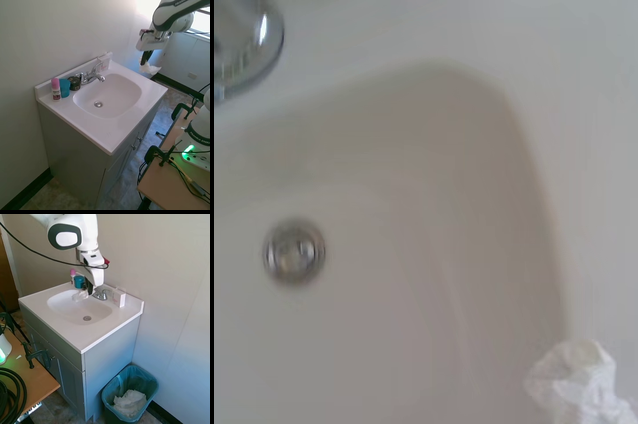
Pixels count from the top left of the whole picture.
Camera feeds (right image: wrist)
distance camera the point at (392, 17)
Use a full sentence.
Answer: The point at (392, 17) appears at a camera distance of 47.3cm.
How far does the point at (428, 39) lie from the point of view of this shot? Use a full sentence.
Answer: In camera coordinates, the point at (428, 39) has a depth of 46.4cm.
What is the true 3D distance from the point at (313, 354) to the point at (310, 26)? Use a full sentence.
Answer: Measured point to point, the point at (313, 354) and the point at (310, 26) are 29.2cm apart.
Quick one: depth of the point at (318, 28)? Use a full sentence.
Answer: The camera sees the point at (318, 28) at a depth of 48.5cm.
i need the depth for the point at (262, 358)
Use a full sentence.
Answer: The point at (262, 358) lies at roughly 47.4cm from the camera.
Find the depth of the point at (313, 354). Use a full sentence.
Answer: The z-distance from the camera to the point at (313, 354) is 46.7cm.
Distance of the point at (253, 231) relative to the point at (262, 358)? Use a full sentence.
Answer: The Euclidean distance from the point at (262, 358) to the point at (253, 231) measures 11.3cm.
